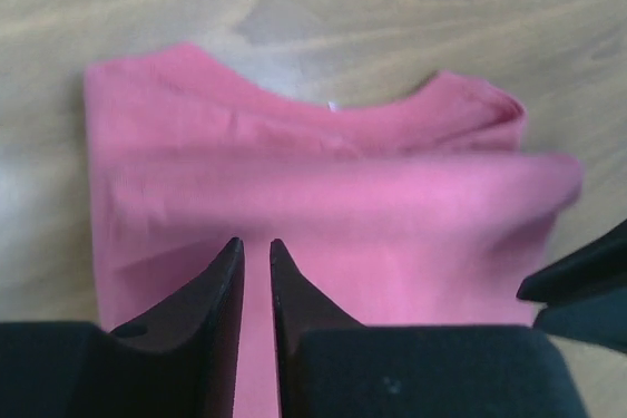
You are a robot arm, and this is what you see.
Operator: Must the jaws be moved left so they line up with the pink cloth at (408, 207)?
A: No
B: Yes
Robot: A
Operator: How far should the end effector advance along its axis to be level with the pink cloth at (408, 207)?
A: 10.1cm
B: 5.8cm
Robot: B
